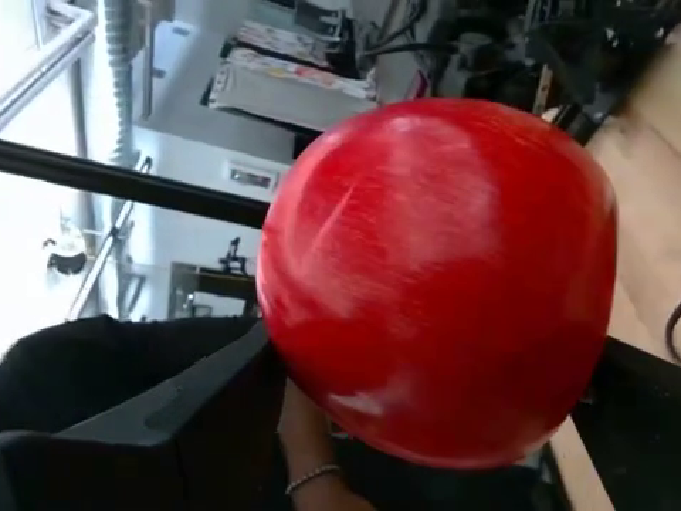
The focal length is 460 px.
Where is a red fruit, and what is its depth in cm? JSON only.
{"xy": [436, 263], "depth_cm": 7.6}
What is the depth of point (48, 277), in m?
4.325
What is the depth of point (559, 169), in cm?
7.7
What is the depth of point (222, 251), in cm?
546.1
